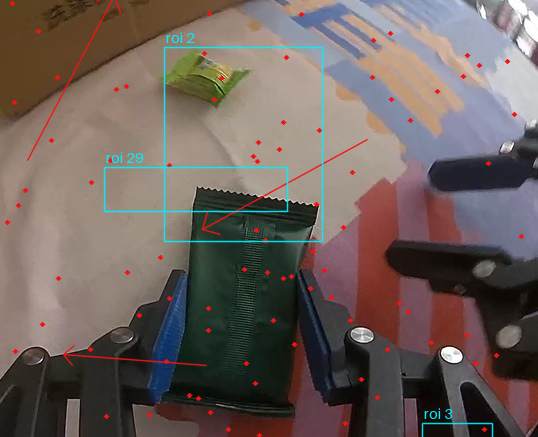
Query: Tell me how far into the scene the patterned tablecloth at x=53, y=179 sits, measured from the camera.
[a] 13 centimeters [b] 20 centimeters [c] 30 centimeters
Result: a
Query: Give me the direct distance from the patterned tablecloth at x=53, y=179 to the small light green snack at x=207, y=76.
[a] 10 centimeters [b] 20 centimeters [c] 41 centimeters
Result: a
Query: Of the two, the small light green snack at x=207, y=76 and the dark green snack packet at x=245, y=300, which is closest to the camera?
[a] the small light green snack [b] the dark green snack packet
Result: b
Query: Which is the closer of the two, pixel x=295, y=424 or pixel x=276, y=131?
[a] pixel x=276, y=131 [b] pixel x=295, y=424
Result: b
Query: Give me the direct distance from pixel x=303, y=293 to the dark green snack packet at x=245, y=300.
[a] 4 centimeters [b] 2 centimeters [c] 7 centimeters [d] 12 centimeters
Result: b
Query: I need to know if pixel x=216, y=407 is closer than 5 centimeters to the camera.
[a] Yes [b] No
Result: b
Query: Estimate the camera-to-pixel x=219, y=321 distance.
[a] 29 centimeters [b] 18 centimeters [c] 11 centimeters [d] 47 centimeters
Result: c
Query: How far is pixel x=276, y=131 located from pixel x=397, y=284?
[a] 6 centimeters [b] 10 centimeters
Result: b
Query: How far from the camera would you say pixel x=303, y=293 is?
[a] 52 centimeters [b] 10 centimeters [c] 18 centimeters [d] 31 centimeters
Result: b
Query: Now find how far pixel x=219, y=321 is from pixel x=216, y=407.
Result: 3 centimeters
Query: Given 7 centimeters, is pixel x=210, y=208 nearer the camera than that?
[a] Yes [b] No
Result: b
